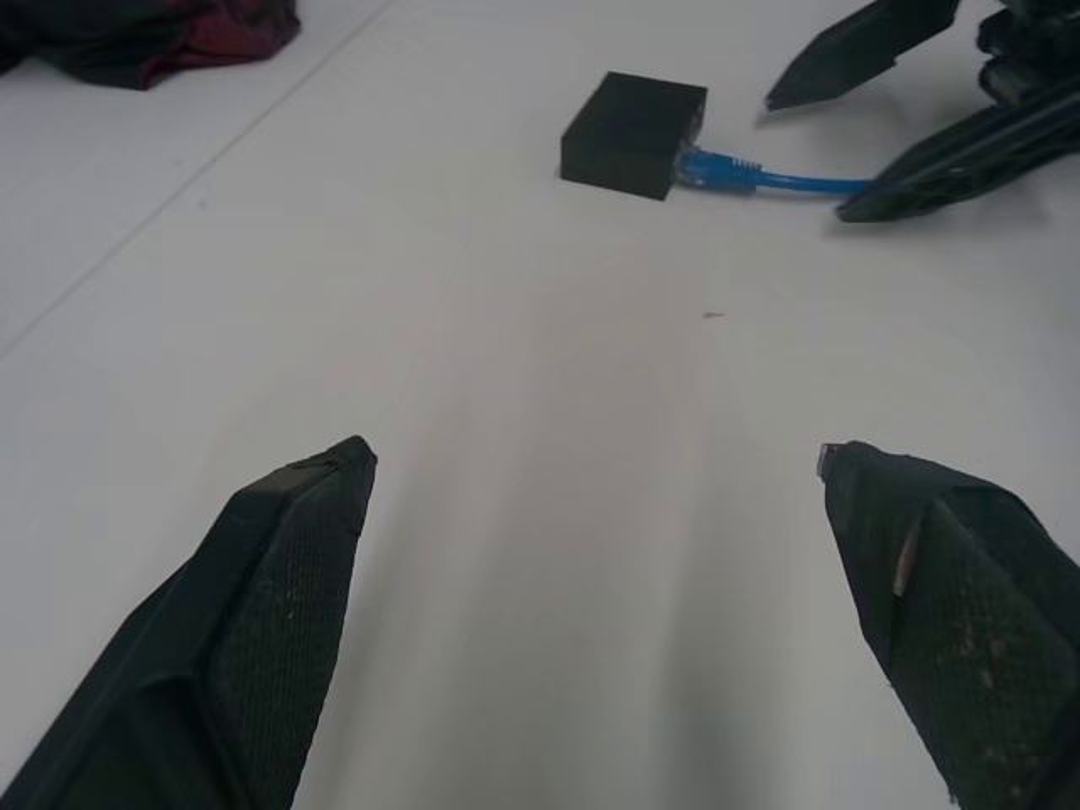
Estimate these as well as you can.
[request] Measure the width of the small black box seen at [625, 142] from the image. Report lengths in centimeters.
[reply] 4.5 centimeters
